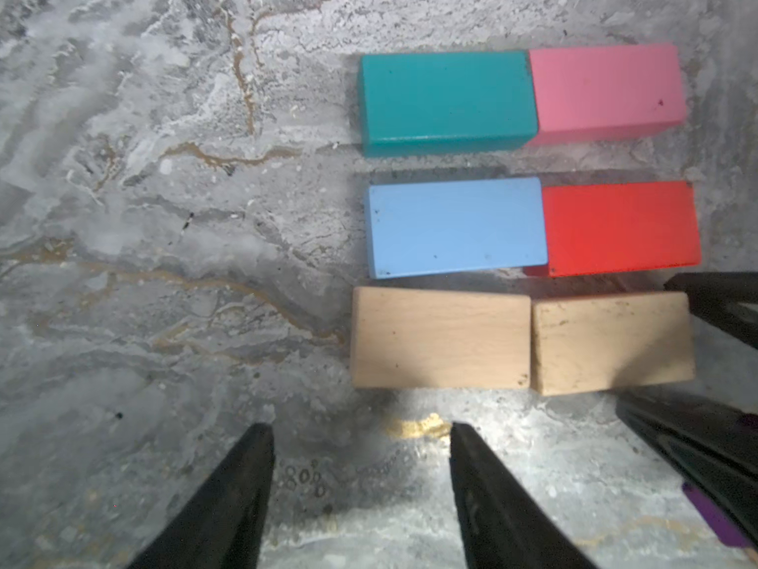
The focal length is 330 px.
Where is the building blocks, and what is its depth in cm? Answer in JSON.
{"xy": [618, 226], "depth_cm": 11.7}
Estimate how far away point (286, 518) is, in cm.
11.2
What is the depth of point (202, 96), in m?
0.12
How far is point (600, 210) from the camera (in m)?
0.12
